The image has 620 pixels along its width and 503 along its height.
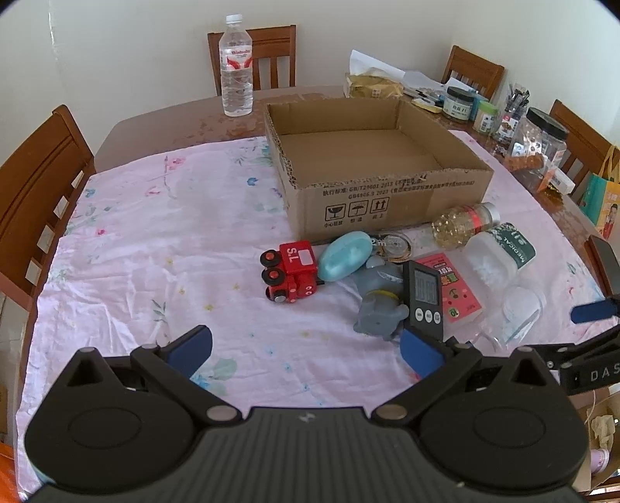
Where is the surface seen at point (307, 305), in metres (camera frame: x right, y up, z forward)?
(0.000, -0.040, 0.257)

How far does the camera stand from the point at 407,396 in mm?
65

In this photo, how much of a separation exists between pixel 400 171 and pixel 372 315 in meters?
0.242

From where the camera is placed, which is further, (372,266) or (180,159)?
(180,159)

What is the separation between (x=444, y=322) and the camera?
0.242m

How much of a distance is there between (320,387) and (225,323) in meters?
0.098

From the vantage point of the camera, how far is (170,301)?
249mm

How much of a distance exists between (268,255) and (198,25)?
4.038 feet

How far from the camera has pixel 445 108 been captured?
1.894ft

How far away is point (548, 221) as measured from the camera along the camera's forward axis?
35.3 centimetres

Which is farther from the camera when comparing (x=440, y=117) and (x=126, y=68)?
(x=126, y=68)

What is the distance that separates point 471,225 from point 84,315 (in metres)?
0.425

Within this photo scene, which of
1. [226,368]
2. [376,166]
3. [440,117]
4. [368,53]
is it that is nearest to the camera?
[226,368]

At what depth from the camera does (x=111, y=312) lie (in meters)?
0.235

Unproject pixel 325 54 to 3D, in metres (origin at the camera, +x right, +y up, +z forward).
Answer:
(0.089, 0.984, 1.124)

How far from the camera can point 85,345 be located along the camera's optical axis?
21.1 centimetres

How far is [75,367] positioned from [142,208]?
1.059 ft

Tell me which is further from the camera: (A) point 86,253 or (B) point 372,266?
(A) point 86,253

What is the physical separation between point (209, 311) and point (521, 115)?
2.334 feet

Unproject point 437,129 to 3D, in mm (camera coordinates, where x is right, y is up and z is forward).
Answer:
(197, 198, 372)

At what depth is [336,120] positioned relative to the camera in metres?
0.443

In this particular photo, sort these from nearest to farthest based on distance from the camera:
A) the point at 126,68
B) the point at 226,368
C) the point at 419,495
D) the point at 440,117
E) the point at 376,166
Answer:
the point at 419,495 < the point at 226,368 < the point at 376,166 < the point at 440,117 < the point at 126,68

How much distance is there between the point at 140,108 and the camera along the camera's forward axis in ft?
3.405
